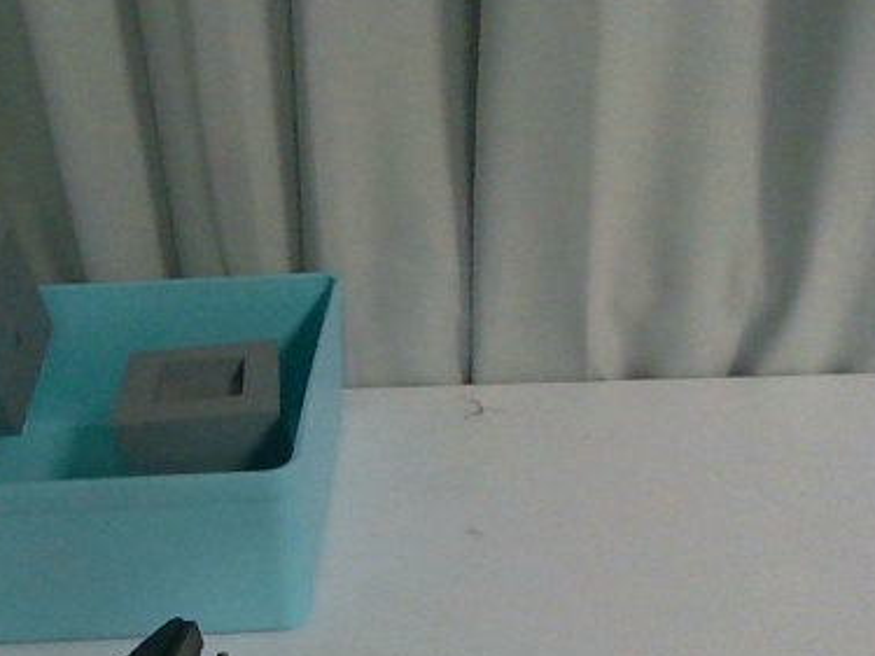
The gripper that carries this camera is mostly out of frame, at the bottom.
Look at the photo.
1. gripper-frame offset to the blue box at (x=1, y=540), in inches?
Left: 8.8 in; down: 7.6 in; forward: 10.4 in.
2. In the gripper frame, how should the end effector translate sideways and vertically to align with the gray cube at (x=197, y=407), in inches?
Left: 6.1 in; down: 6.9 in.
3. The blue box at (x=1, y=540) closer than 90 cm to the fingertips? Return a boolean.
True
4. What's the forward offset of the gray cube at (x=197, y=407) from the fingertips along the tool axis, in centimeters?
About 36.0 cm.
